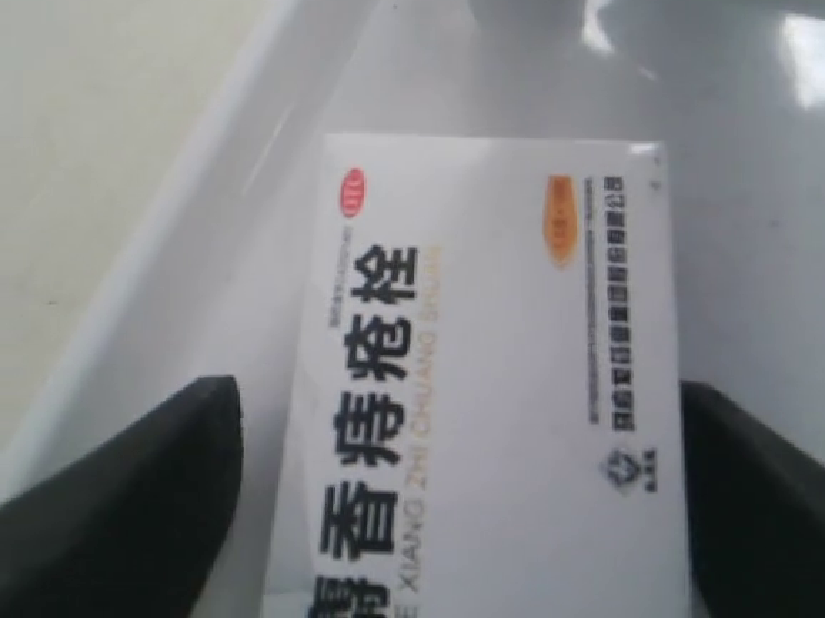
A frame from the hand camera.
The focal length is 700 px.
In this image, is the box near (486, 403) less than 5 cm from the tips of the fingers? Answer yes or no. yes
